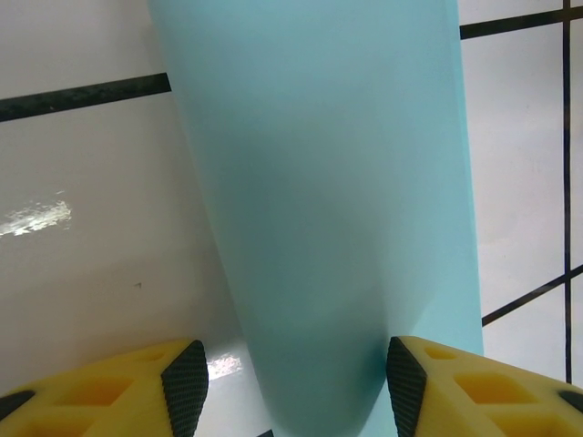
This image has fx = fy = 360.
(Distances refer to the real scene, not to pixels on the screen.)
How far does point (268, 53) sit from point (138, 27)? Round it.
Approximately 3 centimetres
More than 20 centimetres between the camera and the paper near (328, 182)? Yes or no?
No
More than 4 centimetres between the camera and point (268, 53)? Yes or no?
Yes
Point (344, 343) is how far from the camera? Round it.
Approximately 11 centimetres
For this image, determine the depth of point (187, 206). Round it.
Approximately 9 centimetres
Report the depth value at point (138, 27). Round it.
Approximately 7 centimetres
